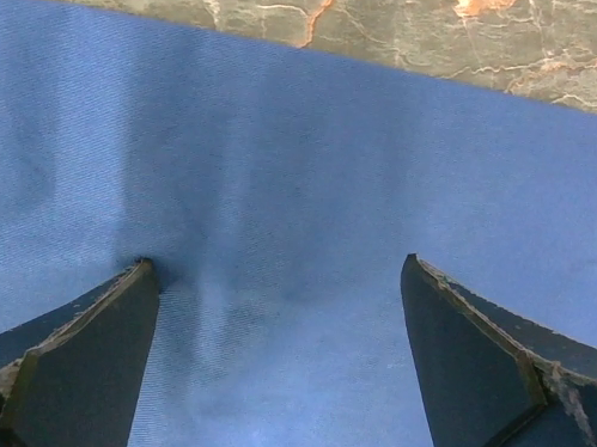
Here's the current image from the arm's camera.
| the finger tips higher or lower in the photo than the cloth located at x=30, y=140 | lower |
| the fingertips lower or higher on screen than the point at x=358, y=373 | higher |
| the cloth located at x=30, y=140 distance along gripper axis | 2.1 cm |
